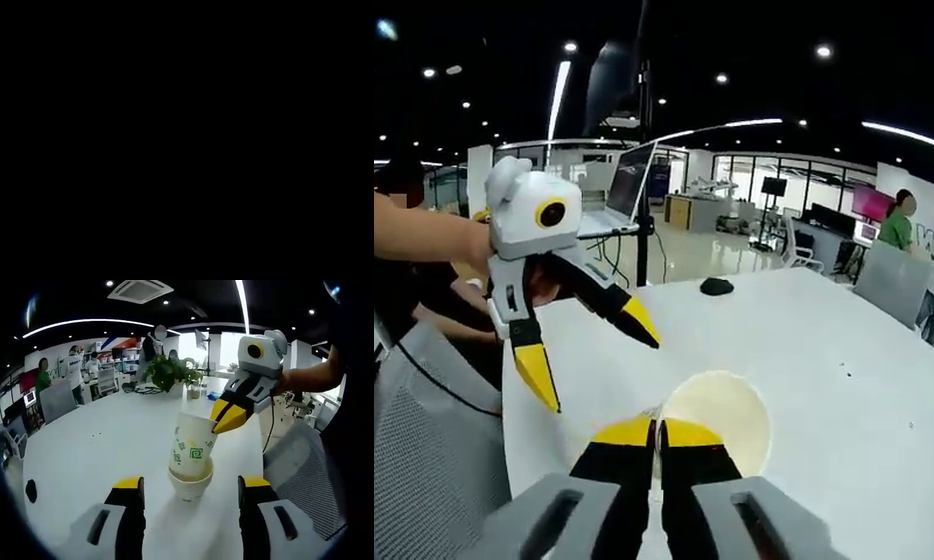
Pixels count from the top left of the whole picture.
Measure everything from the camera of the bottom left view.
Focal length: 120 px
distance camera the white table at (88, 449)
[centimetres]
I'd say 32.9 centimetres.
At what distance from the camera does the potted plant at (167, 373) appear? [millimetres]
It's roughly 702 millimetres from the lens.
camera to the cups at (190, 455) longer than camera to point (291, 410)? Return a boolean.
False
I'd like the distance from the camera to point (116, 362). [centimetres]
It's about 393.1 centimetres away.
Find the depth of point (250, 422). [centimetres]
That's 55.3 centimetres.
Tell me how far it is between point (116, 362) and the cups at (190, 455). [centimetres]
They're about 533.8 centimetres apart.
